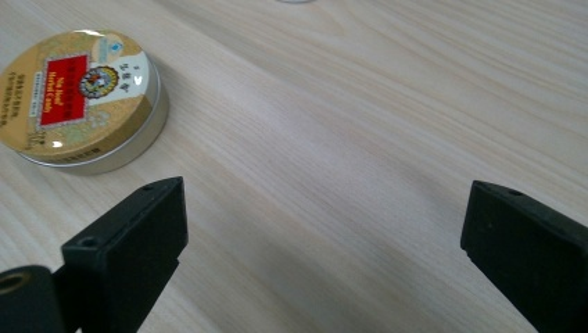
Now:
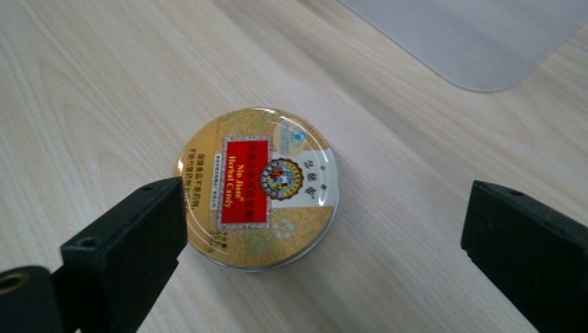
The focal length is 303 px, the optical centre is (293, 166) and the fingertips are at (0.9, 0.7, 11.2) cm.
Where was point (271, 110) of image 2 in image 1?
[90, 31]
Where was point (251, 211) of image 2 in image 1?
[69, 111]
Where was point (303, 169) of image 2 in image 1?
[118, 72]
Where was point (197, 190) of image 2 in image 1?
[16, 104]
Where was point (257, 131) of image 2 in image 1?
[76, 49]
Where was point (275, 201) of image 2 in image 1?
[92, 100]
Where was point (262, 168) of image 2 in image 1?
[81, 77]
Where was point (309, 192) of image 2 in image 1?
[124, 87]
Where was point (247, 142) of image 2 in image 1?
[67, 59]
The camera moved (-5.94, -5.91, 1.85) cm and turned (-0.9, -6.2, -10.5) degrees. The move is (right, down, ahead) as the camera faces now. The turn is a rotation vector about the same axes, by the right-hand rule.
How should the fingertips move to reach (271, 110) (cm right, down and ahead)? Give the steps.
Match in image 1: (90, 31)
Lens distortion: small
Corrected for the turn = (90, 31) rotated by (0.9, 6.2, 10.5) degrees = (159, 3)
Parallax in x = 159 - 271 = -112 px
Pixels from centre = 159 - 293 = -134 px
Depth = (focal length * move right - pixels from centre * move ahead) / parallax = (303 * (-5.94) - (-134) * 1.85) / (-112) = (-1799.82 - (-247.9)) / (-112) = -1551.92 / (-112) = 13.9 cm
Right of the camera = (x - centre x) * depth / focal length = (271 - 293) * 13.9 / 303 = -1.0 cm
Down from the camera = (y - centre y) * depth / focal length = (110 - 166) * 13.9 / 303 = -2.6 cm
From the fingertips = (right, down, depth) - fingertips = (-1.0, -2.6, 13.9) - (0.9, 0.7, 11.2) = (-1.9, -3.3, 2.7) cm
If I closed now, would that point be between the fingertips? no
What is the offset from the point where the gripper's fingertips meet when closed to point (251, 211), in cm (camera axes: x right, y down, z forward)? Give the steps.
Match in image 1: (69, 111)
Lens distortion: small
Corrected for the turn = (69, 111) rotated by (0.9, 6.2, 10.5) degrees = (128, 75)
Parallax in y = 75 - 211 = -136 px
Pixels from centre = 75 - 166 = -91 px
Depth = (focal length * move down - pixels from centre * move ahead) / parallax = (303 * (-5.91) - (-91) * 1.85) / (-136) = (-1790.73 - (-168.35)) / (-136) = -1622.38 / (-136) = 11.9 cm
Right of the camera = (x - centre x) * depth / focal length = (251 - 293) * 11.9 / 303 = -1.6 cm
Down from the camera = (y - centre y) * depth / focal length = (211 - 166) * 11.9 / 303 = 1.8 cm
From the fingertips = (right, down, depth) - fingertips = (-1.6, 1.8, 11.9) - (0.9, 0.7, 11.2) = (-2.5, 1.1, 0.7) cm
If I closed now, would that point be between the fingertips? maybe
